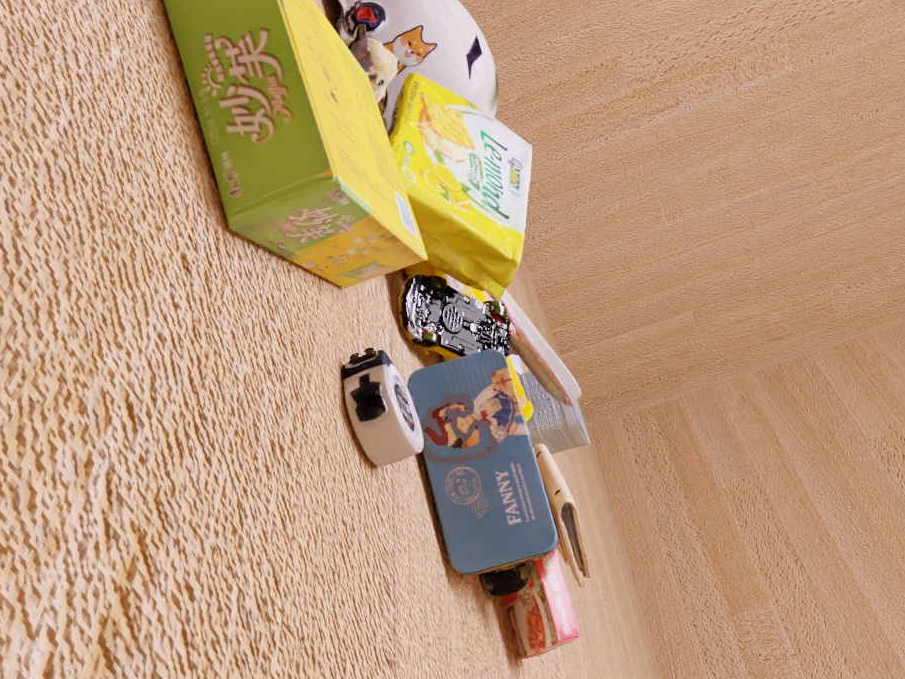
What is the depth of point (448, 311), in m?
0.858
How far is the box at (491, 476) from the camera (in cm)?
73.4
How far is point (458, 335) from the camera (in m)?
0.930
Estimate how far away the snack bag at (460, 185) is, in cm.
90.3
